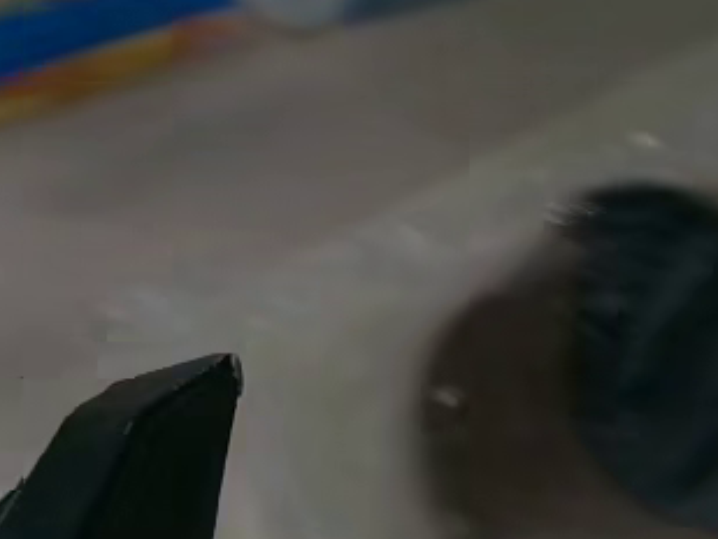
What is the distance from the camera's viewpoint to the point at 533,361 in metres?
0.271

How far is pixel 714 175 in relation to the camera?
0.367m

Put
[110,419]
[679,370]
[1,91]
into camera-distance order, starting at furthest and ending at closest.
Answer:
1. [1,91]
2. [679,370]
3. [110,419]

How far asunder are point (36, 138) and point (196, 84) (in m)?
0.070

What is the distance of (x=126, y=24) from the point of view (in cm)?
38.3

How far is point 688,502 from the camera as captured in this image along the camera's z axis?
23.5 cm

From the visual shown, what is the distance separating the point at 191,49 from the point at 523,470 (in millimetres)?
251

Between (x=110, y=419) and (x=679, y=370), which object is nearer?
(x=110, y=419)

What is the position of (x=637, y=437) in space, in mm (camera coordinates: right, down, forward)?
(79, 48, 250)

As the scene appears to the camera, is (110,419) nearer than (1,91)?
Yes

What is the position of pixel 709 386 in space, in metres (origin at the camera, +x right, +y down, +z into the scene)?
(0.104, 0.035, 0.261)

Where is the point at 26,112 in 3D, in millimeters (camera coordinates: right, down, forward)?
(-128, -60, 378)

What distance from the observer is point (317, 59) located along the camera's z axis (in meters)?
0.427

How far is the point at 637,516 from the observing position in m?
0.233

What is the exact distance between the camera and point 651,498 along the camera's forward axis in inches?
9.31

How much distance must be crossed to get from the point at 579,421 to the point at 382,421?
5.6cm

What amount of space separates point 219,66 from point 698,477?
0.274 meters

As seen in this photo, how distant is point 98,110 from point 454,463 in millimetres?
223

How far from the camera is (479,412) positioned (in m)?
0.258

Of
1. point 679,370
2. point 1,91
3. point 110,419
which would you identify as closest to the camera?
point 110,419

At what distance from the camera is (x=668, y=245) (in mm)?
308

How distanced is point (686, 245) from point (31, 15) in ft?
0.827
